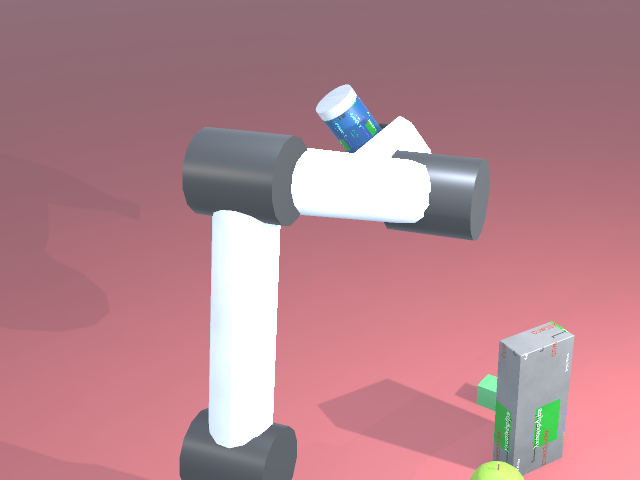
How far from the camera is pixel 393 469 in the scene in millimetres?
1145

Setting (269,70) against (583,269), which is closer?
(583,269)

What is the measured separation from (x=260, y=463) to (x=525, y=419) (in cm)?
34.9

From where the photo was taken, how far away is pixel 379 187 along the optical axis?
37.75 inches

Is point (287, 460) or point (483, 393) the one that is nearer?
point (287, 460)

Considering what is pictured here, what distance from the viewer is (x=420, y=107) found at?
8.189 feet

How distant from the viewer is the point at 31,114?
8.577 ft

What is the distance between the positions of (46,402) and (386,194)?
677 mm

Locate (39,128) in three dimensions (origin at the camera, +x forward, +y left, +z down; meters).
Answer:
(2.491, 0.817, -0.325)

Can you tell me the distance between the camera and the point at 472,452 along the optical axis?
45.96 inches

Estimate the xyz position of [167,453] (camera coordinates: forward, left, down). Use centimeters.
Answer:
(119.5, 21.3, 29.8)

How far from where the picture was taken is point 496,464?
105.3cm

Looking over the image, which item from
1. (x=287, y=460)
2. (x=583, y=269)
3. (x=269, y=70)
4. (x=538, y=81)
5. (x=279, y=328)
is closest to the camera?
(x=287, y=460)

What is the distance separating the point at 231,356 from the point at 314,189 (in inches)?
8.13

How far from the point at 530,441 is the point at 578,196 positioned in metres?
0.918

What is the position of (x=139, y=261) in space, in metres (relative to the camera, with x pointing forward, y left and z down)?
(1.716, 0.362, 0.043)

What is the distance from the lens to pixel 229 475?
0.968m

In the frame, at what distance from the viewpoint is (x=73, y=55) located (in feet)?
10.648

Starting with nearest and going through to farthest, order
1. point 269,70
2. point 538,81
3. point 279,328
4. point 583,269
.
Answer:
point 279,328 → point 583,269 → point 538,81 → point 269,70

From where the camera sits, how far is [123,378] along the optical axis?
4.463 feet

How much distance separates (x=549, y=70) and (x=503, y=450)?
1.914m

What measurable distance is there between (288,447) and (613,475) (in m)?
0.436

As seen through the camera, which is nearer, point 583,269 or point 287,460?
point 287,460
